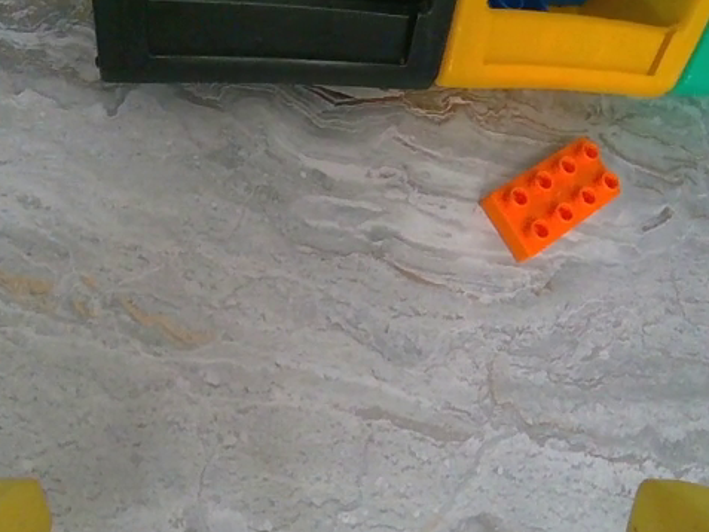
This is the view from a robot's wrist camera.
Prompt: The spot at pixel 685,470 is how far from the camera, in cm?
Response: 25.3

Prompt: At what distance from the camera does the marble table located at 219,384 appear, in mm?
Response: 195

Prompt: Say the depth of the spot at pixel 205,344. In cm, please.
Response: 19.8

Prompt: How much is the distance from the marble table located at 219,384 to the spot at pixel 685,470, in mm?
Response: 205

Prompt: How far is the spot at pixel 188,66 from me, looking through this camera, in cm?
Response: 19.1

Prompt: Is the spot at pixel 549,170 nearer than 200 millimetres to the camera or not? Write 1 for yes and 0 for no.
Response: 0

